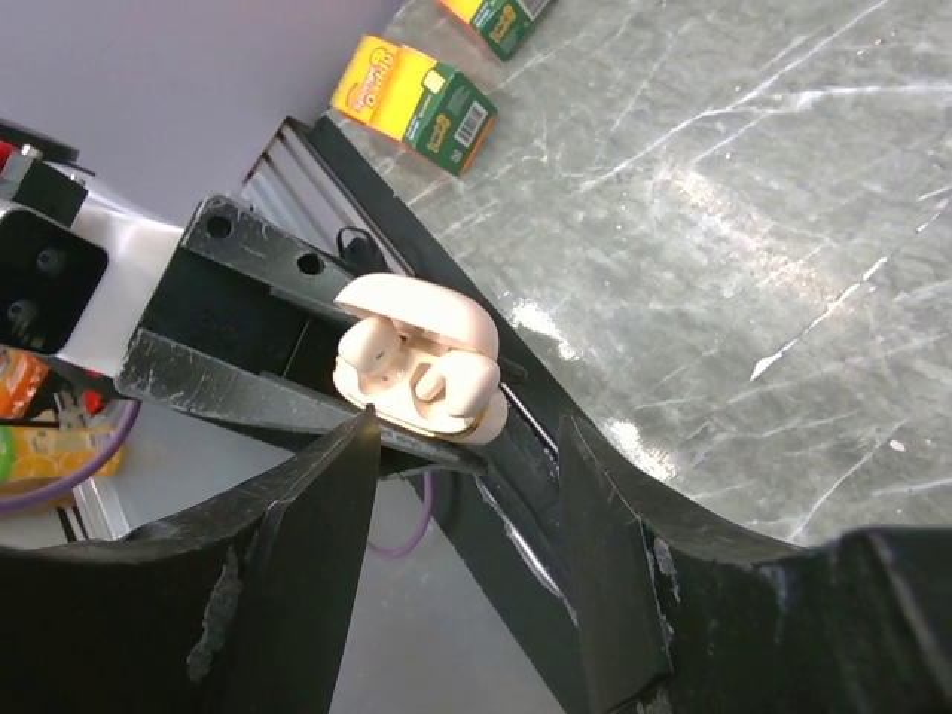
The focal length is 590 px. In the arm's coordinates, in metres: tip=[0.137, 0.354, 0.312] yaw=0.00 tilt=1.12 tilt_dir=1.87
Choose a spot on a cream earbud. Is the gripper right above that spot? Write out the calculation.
Cream earbud: pixel (467, 375)
Where the gripper would land: (476, 426)
Error right in the picture ≈ 0.000 m
Error up in the picture ≈ 0.013 m
Picture right, in the arm's axes = (cos(yaw), sin(yaw)) = (cos(0.00), sin(0.00)) = (1.000, 0.000)
Picture up, in the arm's axes = (-sin(yaw), cos(yaw)) = (0.000, 1.000)
Move = error right · picture right + error up · picture up = 0.000 · (1.000, 0.000) + 0.013 · (0.000, 1.000) = (0.000, 0.013) m
New position = tip + move = (0.137, 0.354) + (0.000, 0.013) = (0.137, 0.367) m
Length of the move = √(0.000² + 0.013²) = 0.013 m
Lined up (within 0.02 m)? 0.013 < 0.02, so yes
